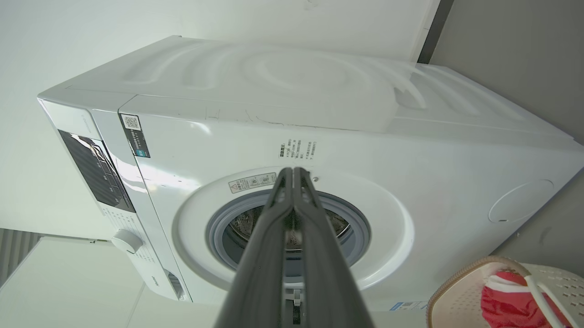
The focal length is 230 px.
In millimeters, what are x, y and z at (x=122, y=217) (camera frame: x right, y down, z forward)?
(-314, 106, 415)

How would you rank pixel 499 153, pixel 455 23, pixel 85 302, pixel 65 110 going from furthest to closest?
1. pixel 85 302
2. pixel 455 23
3. pixel 499 153
4. pixel 65 110

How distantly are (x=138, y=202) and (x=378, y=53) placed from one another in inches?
33.41

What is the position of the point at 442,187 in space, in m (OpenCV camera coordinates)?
(0.243, 0.043, 0.355)

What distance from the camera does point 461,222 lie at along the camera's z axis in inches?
16.19

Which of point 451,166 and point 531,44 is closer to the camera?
point 451,166

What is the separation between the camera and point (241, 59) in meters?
0.513

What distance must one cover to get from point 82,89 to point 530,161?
667mm

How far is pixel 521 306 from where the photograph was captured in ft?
1.115

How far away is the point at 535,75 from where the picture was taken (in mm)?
450

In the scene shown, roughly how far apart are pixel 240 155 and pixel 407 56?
0.793m

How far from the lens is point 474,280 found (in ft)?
1.414

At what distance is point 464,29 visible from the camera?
2.147 ft

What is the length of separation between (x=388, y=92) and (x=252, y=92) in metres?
0.270

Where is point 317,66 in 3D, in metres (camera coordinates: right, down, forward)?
(0.066, -0.228, 0.544)

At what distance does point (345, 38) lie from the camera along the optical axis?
77.3 centimetres

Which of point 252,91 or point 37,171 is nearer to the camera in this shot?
point 252,91

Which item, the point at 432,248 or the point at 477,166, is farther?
the point at 432,248

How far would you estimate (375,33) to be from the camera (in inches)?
30.03

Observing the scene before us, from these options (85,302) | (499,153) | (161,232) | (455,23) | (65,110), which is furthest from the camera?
(85,302)

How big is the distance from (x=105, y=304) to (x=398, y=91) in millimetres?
1473

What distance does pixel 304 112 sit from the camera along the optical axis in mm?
321

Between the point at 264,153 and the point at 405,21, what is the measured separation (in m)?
0.754
